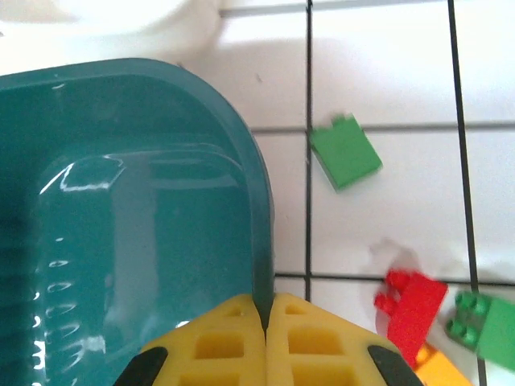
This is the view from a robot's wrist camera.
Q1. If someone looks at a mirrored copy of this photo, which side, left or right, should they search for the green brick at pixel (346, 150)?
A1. left

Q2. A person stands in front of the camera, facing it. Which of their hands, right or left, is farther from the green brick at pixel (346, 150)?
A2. right

